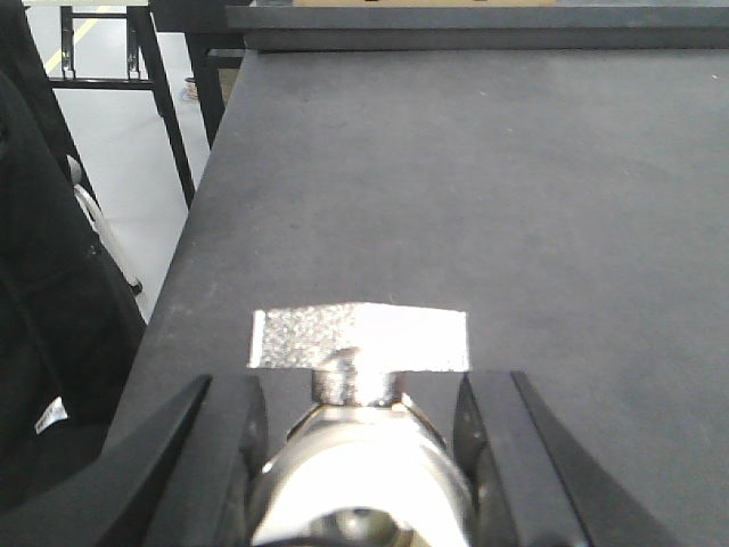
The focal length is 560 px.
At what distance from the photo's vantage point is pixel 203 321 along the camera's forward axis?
531 millimetres

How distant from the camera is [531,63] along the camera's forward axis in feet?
2.878

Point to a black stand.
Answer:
[161,92]

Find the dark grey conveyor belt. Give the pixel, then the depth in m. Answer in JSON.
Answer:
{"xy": [456, 205], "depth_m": 0.680}

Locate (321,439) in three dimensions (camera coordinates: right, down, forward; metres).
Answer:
(-0.005, 0.032, 0.095)

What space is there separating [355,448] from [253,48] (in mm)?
1023

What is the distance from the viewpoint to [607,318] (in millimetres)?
532

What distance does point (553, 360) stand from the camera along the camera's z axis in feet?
1.647

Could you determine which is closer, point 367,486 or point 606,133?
point 367,486

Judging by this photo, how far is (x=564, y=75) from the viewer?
872mm

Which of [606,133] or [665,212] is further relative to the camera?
[606,133]

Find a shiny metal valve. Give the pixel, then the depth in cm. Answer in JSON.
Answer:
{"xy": [359, 480], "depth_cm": 8.9}

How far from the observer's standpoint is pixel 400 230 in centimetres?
65.1

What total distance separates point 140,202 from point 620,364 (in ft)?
6.286

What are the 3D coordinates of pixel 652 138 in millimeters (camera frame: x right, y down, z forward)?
(413, -151, 775)

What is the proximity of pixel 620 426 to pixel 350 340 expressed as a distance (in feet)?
1.388

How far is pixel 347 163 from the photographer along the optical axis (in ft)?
2.518

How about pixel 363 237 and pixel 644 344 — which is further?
pixel 363 237

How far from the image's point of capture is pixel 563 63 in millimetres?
875

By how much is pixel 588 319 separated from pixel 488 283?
0.100m

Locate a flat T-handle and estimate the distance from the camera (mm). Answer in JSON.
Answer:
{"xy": [359, 337], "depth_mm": 109}
